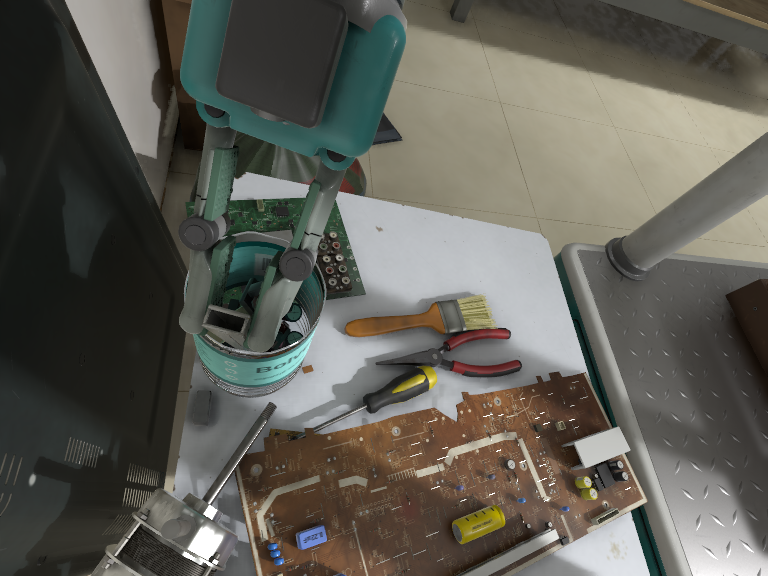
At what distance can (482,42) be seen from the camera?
1300 millimetres

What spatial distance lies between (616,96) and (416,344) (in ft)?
4.535

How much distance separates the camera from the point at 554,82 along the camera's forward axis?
1.310 m

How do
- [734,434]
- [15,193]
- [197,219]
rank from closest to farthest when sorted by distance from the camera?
[197,219]
[15,193]
[734,434]

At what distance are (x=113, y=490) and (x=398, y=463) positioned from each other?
23.1 centimetres

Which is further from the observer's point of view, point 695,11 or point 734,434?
point 695,11

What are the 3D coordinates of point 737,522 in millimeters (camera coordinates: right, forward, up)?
(399, 474, -265)

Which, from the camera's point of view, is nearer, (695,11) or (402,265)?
(402,265)

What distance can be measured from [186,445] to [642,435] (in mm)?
491

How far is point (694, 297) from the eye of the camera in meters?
0.638

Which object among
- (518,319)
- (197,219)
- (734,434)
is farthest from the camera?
(734,434)

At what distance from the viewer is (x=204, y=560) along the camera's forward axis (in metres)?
0.252

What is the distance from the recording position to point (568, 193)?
41.91 inches

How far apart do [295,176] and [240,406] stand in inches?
14.89

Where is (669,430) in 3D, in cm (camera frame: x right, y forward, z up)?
(34.5, 50.7, -17.2)

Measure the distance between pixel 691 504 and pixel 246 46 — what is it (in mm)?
603

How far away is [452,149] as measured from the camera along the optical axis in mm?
1015

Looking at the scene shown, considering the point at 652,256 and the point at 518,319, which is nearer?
the point at 518,319

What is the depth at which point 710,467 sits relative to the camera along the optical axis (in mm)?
499

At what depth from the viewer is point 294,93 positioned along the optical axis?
127mm

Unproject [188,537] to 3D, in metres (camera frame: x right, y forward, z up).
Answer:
(-0.117, 0.252, -0.150)

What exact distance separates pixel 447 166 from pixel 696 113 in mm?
1147

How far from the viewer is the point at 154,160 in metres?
0.661
